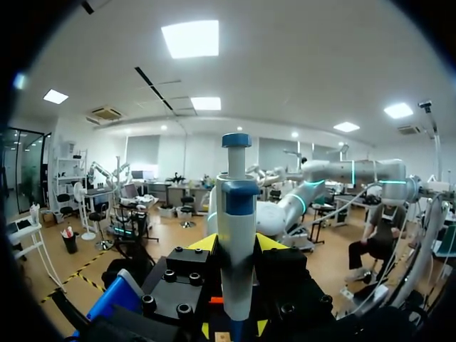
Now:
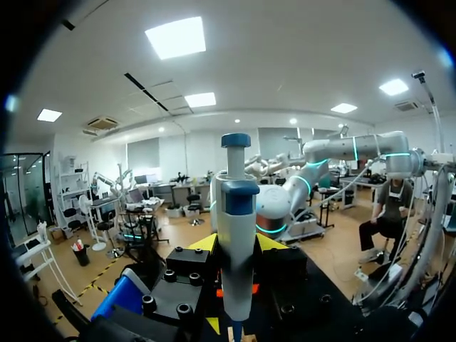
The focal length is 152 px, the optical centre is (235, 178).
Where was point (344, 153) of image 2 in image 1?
[342, 176]
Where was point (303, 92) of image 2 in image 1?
[308, 108]
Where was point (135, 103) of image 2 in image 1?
[141, 98]
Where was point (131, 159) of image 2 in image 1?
[130, 153]
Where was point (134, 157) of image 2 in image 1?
[133, 151]
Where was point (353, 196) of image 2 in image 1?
[346, 214]
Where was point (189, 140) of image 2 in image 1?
[189, 141]
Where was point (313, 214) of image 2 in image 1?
[305, 229]
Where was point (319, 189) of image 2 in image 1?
[313, 205]
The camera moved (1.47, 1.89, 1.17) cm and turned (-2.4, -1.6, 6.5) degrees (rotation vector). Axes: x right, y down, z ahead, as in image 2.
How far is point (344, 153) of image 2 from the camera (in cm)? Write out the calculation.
In image 1: (342, 176)
Lens distortion: too large to triangulate
Depth by eye ≈ 49.2 cm
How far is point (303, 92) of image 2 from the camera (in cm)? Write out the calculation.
In image 1: (308, 108)
Lens distortion: too large to triangulate
Depth by eye ≈ 255.2 cm
